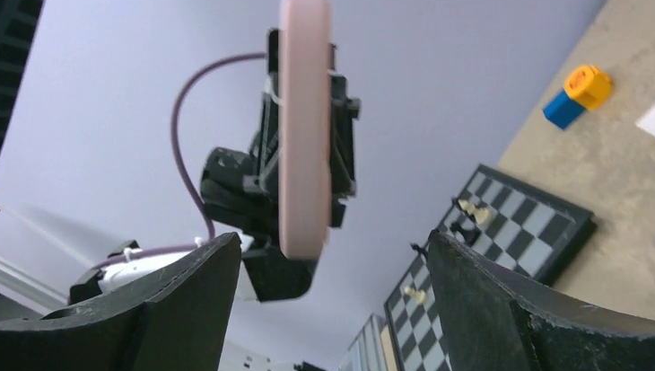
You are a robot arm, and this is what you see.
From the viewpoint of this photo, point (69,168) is 88.0 centimeters away.
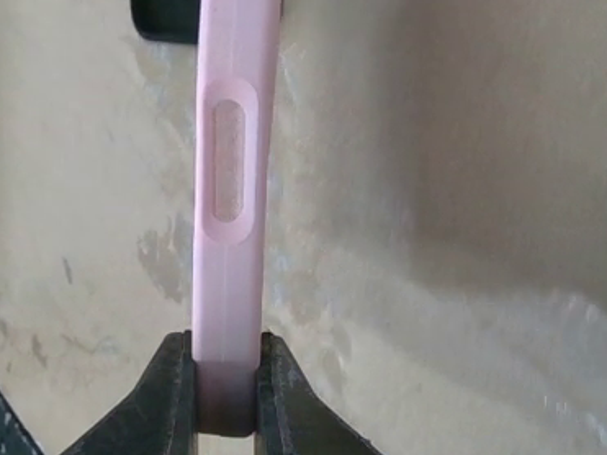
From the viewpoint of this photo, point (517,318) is 17.8 centimeters away.
